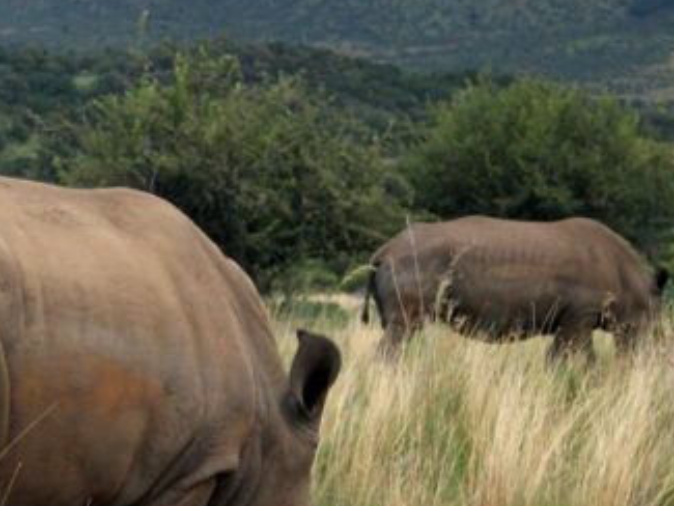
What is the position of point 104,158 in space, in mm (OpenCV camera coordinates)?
(-2662, -1084, 23226)

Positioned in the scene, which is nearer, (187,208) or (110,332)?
(110,332)

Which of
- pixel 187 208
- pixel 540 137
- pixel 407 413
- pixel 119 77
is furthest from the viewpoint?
pixel 119 77

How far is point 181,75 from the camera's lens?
2391 centimetres

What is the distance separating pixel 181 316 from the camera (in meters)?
6.75

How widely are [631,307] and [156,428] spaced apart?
1337 centimetres

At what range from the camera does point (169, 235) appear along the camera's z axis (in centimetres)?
707

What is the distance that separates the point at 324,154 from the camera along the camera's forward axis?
24365 mm

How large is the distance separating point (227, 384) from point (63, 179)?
1799cm

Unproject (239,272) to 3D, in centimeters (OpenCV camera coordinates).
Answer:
(-36, 7, 747)

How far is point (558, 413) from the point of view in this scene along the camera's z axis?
1225cm

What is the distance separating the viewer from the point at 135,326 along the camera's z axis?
652 centimetres

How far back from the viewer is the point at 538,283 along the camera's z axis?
19.2m

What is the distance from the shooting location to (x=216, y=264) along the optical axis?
7.22 m

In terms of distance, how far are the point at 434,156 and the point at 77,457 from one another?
25016 mm

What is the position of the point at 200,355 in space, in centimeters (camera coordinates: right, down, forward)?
(-46, 34, 679)

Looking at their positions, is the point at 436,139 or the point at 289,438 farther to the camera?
the point at 436,139

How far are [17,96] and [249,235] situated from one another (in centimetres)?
4275

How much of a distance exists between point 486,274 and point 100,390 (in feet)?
42.8

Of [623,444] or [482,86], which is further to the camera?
[482,86]

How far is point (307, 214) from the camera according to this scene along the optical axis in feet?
78.1

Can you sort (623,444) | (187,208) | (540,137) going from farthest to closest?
(540,137), (187,208), (623,444)

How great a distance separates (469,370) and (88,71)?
195 feet
